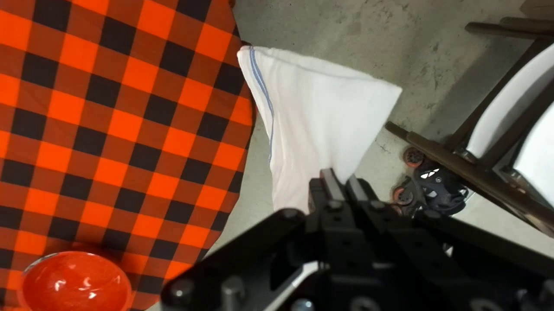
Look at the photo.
(1) How far is the spot at (456, 100) from where the picture was taken, in centimetres?
Solution: About 138.0 cm.
(2) is the spot at (162, 219) more distant from the lens than the chair near (485, 172)
(yes/no)
Solution: No
(3) Does the spot at (444, 111) appear closer to the camera than the spot at (248, 109) in this picture? (yes/no)
Solution: No
